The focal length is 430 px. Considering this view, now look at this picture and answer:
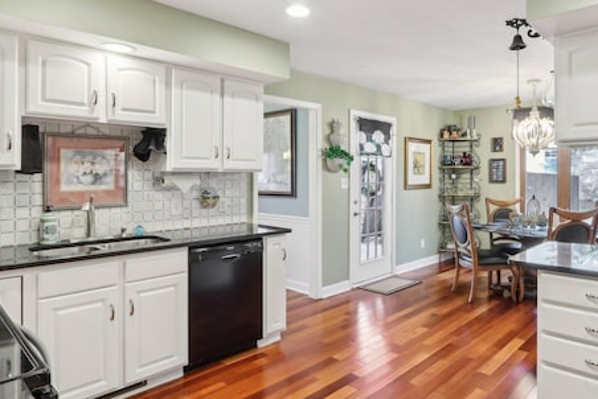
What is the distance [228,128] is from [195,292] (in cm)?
121

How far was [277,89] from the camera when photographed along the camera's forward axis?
4126 mm

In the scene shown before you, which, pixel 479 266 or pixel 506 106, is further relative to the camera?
pixel 506 106

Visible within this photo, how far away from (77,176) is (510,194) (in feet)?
17.3

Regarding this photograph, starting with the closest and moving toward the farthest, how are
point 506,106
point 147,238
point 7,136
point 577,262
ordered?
point 577,262 → point 7,136 → point 147,238 → point 506,106

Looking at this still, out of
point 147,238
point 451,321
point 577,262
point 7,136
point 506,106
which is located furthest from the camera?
point 506,106

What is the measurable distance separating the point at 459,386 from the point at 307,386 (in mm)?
942

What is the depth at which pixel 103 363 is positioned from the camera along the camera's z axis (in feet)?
8.52

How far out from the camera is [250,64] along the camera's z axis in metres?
3.20

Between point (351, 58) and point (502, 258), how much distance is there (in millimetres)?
2606

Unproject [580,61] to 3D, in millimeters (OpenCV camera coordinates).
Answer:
(1443, -709, 2048)

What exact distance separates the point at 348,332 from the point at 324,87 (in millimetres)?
2489

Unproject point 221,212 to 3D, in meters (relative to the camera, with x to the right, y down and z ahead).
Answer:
(-0.62, 0.10, 3.69)

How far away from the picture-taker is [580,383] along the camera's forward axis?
1.93 meters

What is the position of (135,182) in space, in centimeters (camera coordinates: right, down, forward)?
(-114, -12, 322)

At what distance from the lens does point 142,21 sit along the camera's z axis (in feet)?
8.72

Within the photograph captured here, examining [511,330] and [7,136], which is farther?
[511,330]

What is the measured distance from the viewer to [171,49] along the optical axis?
2782 millimetres

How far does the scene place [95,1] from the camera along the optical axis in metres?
2.49

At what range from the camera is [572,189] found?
522 centimetres

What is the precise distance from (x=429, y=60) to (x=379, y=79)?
922mm

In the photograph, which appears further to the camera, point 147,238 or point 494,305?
point 494,305

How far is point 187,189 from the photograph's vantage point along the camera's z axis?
11.1 ft
